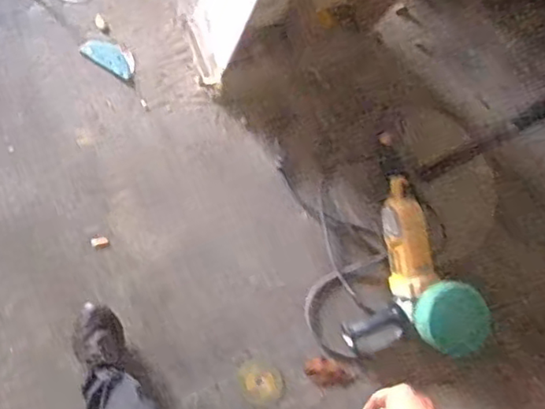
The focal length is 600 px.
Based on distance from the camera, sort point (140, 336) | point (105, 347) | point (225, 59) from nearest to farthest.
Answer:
point (105, 347), point (140, 336), point (225, 59)

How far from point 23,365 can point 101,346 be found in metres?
0.203

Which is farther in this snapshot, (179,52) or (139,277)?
(179,52)

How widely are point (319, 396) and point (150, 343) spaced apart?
15.41 inches

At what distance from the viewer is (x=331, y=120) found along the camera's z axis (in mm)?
1595

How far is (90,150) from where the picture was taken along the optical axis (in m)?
1.438

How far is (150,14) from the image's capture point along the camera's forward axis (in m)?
1.576

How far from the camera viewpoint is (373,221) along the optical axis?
1.567 metres

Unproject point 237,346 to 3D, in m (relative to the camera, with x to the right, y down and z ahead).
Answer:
(-0.091, 0.327, 1.447)

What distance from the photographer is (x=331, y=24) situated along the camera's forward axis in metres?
1.549

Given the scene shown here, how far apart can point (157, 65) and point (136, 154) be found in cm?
25.7

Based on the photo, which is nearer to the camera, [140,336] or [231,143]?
[140,336]

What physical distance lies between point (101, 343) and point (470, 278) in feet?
2.960

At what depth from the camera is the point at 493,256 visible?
1608mm

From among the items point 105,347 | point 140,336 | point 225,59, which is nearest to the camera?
point 105,347

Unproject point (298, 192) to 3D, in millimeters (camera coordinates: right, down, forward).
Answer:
(56, -32, 1572)

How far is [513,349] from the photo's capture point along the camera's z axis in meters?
1.578

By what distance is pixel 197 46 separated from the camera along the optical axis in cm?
160.8

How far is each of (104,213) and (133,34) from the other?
19.70 inches

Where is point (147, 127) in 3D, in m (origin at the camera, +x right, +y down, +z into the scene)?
(-0.320, -0.197, 1.505)

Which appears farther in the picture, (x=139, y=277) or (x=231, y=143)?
(x=231, y=143)

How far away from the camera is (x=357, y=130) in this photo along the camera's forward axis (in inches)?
63.04

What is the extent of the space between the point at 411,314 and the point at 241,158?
0.531 m
